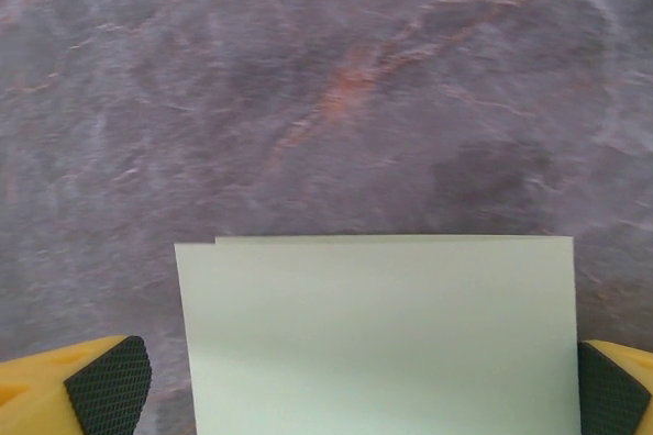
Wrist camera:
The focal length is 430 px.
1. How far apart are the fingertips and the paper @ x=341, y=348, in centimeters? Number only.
0.6
